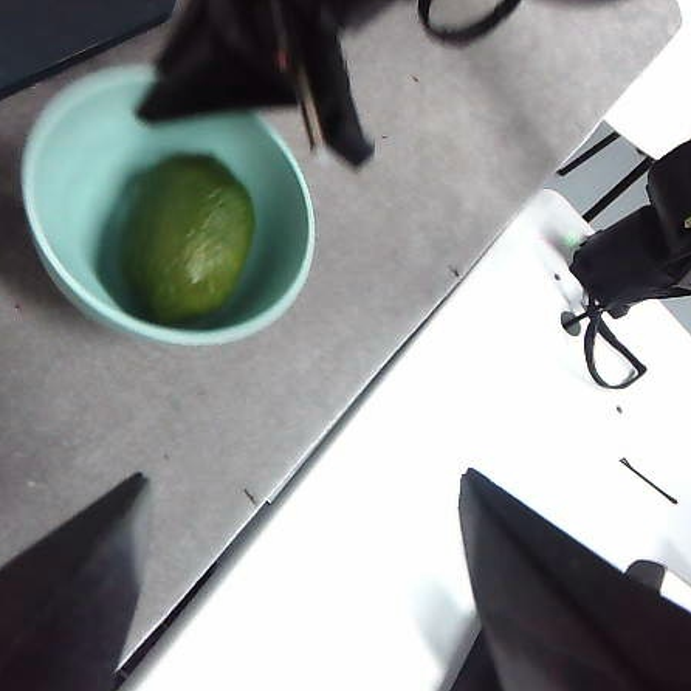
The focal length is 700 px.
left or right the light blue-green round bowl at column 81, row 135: Left
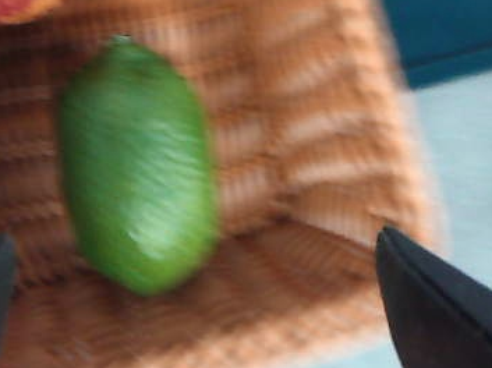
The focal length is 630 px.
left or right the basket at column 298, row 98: Right
